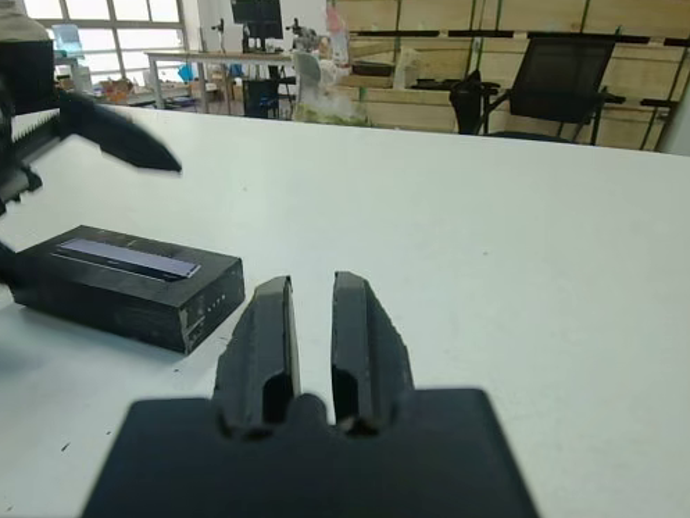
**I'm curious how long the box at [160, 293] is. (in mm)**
Approximately 110 mm.

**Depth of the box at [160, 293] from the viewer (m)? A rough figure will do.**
The depth is 0.19 m.

